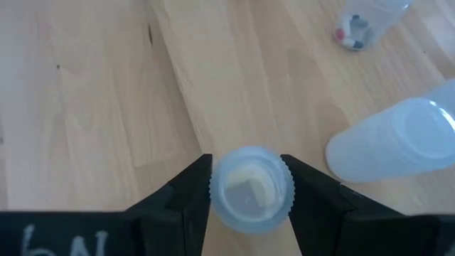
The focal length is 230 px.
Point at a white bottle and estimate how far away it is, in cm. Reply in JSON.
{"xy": [399, 144], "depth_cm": 9.8}
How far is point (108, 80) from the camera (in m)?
0.213
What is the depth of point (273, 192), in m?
0.082
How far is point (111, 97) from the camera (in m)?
0.208
